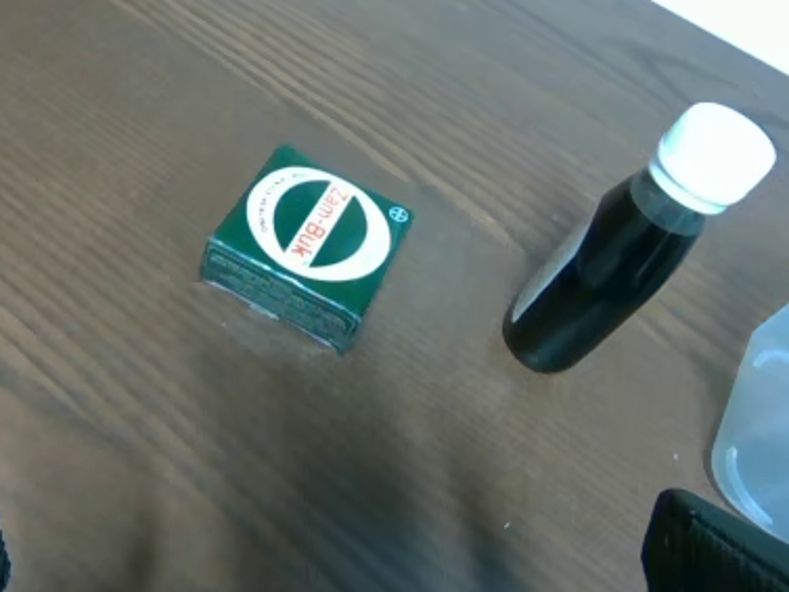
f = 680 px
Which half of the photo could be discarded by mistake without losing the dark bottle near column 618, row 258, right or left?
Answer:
Left
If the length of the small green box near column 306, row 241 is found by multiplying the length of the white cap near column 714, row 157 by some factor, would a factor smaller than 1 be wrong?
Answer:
Yes
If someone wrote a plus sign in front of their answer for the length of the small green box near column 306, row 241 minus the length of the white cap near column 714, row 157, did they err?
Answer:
No
